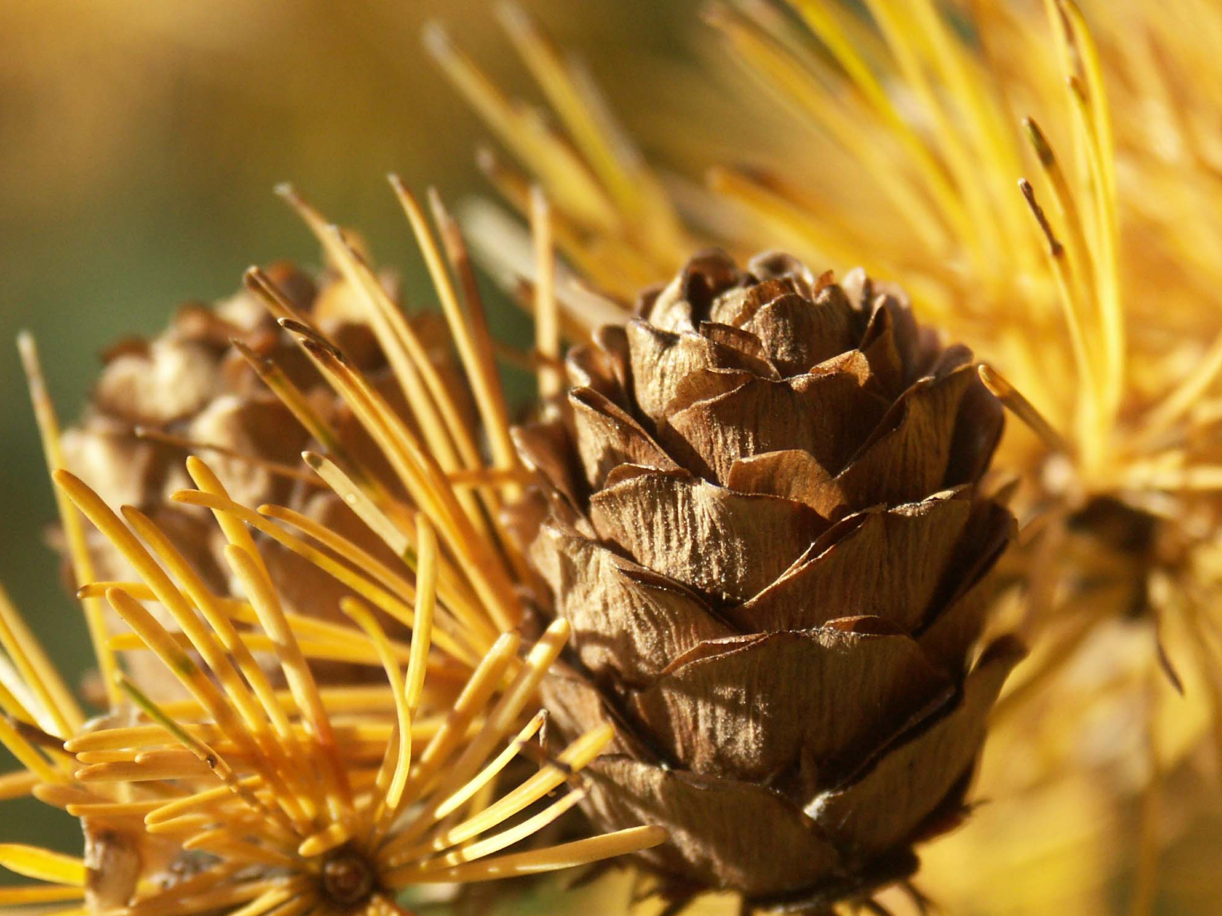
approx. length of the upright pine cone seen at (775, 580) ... 0.029 metres
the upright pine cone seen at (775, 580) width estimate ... 0.020 metres
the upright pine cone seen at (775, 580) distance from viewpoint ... 0.081 metres
